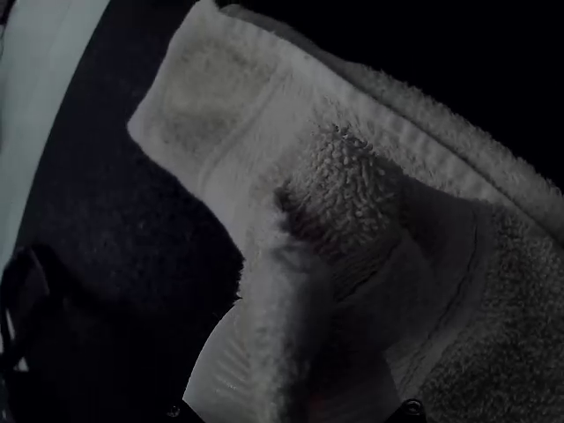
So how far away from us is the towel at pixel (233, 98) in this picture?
Maybe 0.217 m.
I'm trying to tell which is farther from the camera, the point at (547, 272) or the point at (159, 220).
It's the point at (159, 220).
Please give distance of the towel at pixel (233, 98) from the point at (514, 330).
Around 0.156 m.
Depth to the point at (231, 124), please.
0.214 m or so.
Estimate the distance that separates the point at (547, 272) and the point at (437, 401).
About 0.052 m, straight-line.
